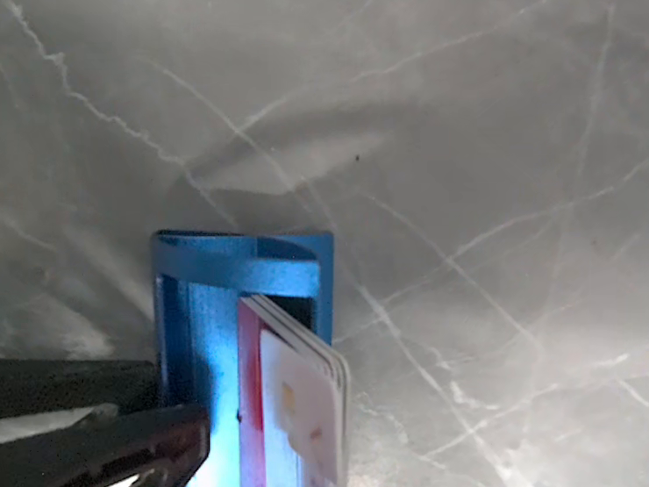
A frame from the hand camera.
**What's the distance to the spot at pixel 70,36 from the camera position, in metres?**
About 0.145 m

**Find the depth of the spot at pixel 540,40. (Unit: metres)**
About 0.144 m

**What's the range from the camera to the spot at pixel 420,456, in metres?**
About 0.156 m

